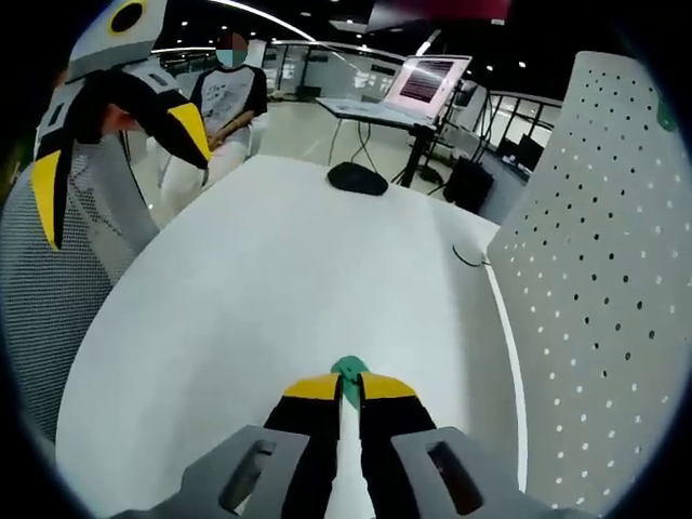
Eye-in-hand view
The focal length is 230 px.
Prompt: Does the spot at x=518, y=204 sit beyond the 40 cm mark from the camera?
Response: no

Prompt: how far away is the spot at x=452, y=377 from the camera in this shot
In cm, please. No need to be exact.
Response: ~17 cm

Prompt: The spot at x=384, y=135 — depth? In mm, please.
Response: ~4040 mm

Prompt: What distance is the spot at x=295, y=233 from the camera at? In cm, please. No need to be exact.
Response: ~25 cm

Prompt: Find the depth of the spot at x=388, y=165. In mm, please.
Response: ~2831 mm

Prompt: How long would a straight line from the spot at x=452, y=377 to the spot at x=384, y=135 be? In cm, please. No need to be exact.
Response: ~480 cm

